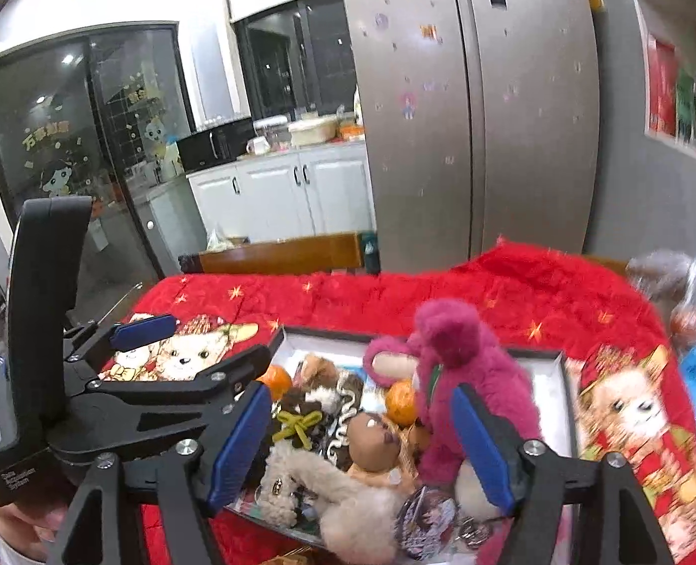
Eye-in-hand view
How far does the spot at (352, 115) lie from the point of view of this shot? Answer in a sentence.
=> The spot at (352, 115) appears at a camera distance of 162.7 cm.
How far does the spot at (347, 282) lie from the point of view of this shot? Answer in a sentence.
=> The spot at (347, 282) appears at a camera distance of 46.0 cm.
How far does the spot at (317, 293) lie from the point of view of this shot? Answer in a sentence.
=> The spot at (317, 293) appears at a camera distance of 44.9 cm.
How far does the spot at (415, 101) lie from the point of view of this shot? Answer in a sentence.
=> The spot at (415, 101) appears at a camera distance of 92.3 cm.
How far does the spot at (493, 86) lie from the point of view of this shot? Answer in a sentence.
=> The spot at (493, 86) appears at a camera distance of 80.0 cm.
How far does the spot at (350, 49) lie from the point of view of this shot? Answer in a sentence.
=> The spot at (350, 49) appears at a camera distance of 155.9 cm.
